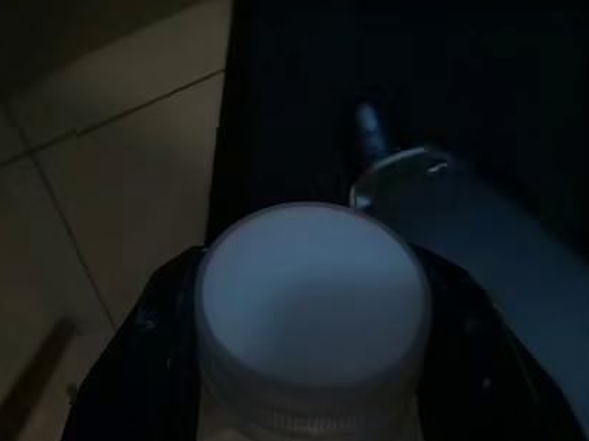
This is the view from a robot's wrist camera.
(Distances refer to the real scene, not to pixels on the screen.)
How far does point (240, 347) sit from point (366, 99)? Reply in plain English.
I'd say 58 cm.
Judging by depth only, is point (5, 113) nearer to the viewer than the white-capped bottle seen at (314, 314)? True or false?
False.
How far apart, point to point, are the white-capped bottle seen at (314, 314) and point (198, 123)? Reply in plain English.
roughly 61 cm
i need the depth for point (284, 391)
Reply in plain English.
Point (284, 391) sits about 8 cm away.
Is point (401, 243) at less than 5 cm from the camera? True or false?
False.
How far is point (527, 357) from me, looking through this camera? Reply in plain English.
Approximately 8 cm.
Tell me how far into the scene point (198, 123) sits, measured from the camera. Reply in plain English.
Roughly 67 cm.
